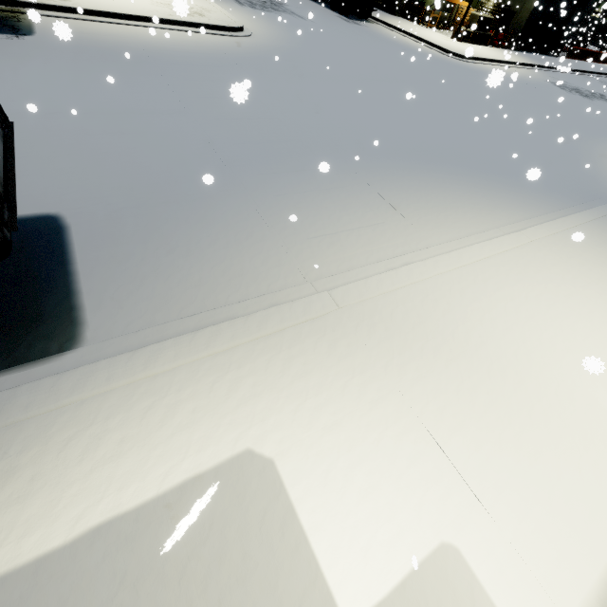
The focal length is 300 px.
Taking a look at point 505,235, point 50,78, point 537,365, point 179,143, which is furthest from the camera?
point 50,78

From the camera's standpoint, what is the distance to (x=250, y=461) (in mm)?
2801

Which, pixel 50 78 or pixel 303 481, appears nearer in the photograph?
pixel 303 481

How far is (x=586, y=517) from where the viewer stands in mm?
3027

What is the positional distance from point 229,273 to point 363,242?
2.60 meters

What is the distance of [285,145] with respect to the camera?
7.71 meters

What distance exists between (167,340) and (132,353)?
0.36m

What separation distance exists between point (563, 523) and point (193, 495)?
352 cm

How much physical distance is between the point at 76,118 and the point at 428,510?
943cm

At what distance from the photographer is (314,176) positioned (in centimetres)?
695

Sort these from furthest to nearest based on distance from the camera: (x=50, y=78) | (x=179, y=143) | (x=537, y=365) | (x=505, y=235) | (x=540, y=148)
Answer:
(x=540, y=148)
(x=50, y=78)
(x=179, y=143)
(x=505, y=235)
(x=537, y=365)

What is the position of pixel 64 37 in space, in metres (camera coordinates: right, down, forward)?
(-2.23, -2.49, 2.84)

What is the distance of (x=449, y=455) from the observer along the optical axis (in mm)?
3164

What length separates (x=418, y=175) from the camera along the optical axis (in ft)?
26.2

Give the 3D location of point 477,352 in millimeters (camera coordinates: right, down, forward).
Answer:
(2377, 667, 4145)

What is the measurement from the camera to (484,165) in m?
9.33

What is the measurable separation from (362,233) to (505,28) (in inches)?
1487

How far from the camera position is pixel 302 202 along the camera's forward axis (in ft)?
20.3

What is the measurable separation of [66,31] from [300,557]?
5064mm

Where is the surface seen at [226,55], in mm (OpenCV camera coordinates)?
(-2987, -9583, 11727)

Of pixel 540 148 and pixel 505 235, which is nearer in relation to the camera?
pixel 505 235

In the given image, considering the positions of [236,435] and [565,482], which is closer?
[236,435]

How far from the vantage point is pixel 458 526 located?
2.78 meters
